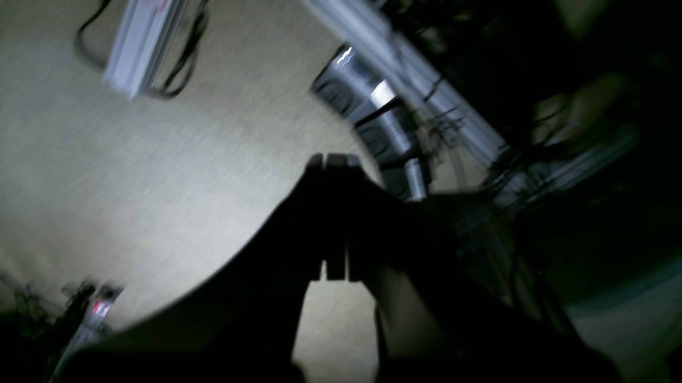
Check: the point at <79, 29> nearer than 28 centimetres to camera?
No.

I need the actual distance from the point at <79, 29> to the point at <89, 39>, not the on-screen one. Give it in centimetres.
Approximately 2.3 centimetres.

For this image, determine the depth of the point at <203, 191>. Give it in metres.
Approximately 0.781 metres.

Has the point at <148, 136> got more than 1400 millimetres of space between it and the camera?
No.

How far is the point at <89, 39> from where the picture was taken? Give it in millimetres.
Approximately 573 millimetres.

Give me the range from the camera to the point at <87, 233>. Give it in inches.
Approximately 35.6 inches.

